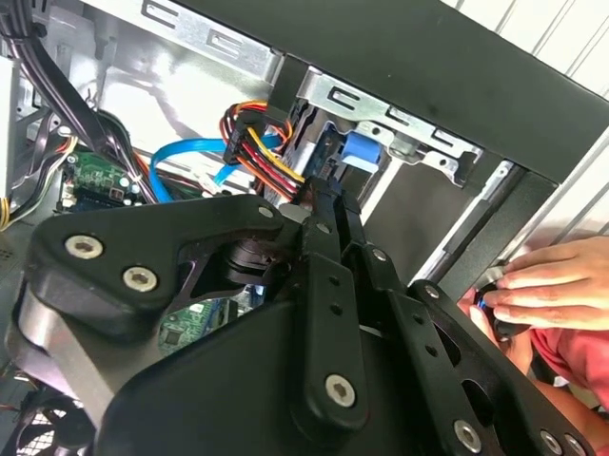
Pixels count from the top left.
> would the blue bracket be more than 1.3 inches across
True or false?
false
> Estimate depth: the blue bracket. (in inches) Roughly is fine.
7 inches
